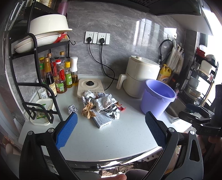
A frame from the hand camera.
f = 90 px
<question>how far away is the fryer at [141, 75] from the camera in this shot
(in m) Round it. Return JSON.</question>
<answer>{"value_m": 0.48}</answer>
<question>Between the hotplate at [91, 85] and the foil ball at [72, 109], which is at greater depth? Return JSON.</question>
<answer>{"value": "hotplate"}</answer>
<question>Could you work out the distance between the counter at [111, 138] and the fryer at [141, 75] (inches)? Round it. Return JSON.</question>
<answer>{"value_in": 15}</answer>
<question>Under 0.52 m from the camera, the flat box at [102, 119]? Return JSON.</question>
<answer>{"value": true}</answer>
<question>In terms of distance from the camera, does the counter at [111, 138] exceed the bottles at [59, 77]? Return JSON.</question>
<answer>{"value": false}</answer>
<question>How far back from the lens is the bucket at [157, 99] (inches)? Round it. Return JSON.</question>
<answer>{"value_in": 14}</answer>
